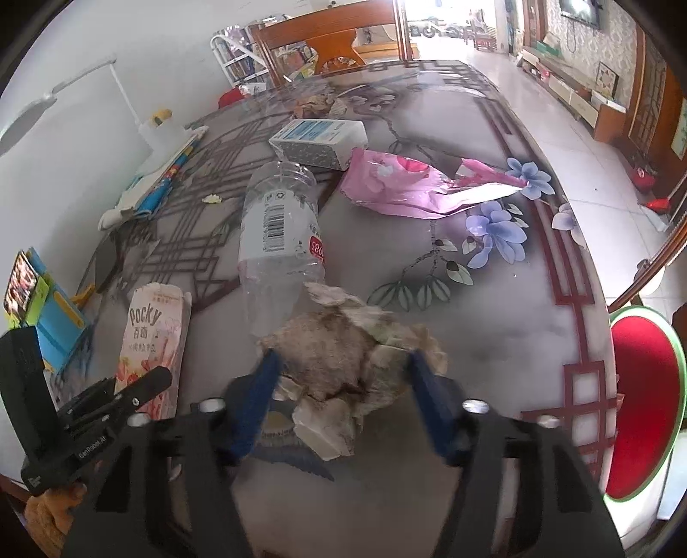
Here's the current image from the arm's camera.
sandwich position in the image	sandwich not visible
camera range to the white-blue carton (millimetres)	242
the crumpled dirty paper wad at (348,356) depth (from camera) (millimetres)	119
